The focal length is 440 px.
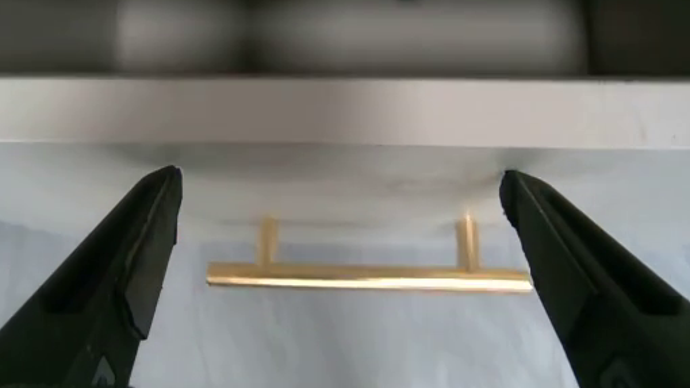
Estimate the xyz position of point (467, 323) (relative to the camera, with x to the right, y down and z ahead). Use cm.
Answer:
(17.4, 18.7, 64.9)

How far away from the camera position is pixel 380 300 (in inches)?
26.13

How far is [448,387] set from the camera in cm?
62.7

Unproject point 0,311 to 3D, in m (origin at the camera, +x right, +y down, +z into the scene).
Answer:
(-0.551, 0.189, 0.661)

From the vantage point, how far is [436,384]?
628 mm

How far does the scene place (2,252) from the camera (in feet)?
2.248

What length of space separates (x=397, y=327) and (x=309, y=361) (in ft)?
0.453

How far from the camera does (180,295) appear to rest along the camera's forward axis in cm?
66.9

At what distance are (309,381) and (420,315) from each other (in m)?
0.189

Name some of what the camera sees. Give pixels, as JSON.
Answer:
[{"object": "handle", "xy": [370, 276]}]

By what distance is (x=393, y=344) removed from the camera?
64.9 centimetres

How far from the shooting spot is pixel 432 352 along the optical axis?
64.1 centimetres

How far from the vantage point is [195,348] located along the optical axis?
65.8 centimetres

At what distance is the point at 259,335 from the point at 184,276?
150mm

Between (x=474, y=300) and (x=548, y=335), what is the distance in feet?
0.373
